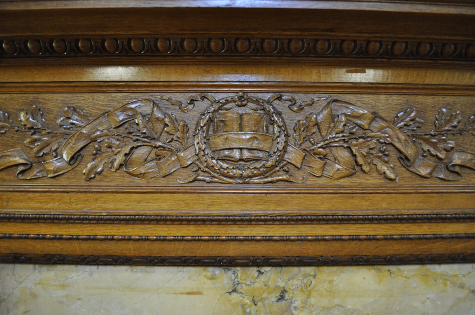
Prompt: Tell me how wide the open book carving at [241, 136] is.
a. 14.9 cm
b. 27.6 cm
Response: a

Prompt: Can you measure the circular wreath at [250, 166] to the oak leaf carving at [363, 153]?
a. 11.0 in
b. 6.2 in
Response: a

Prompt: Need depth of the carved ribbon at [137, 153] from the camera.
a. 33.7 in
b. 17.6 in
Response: a

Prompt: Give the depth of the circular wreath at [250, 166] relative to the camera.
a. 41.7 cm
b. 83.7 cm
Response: b

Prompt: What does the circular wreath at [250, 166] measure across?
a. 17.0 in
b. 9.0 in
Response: b

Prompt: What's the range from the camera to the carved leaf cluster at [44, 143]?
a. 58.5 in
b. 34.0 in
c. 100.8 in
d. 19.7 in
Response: b

